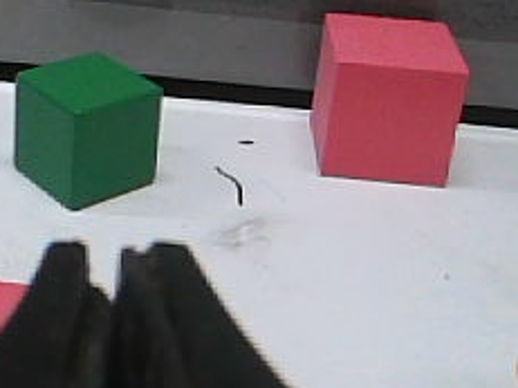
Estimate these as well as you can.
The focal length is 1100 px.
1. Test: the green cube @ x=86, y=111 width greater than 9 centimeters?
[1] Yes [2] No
2
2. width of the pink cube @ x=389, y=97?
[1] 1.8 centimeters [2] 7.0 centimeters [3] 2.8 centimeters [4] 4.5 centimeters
2
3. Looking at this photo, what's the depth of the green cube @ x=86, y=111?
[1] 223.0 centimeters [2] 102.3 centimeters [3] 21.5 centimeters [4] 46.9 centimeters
4
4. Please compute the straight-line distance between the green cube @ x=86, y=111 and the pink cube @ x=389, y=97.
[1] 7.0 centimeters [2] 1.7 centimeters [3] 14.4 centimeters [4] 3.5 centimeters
3
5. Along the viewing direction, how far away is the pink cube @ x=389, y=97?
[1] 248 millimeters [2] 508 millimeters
2
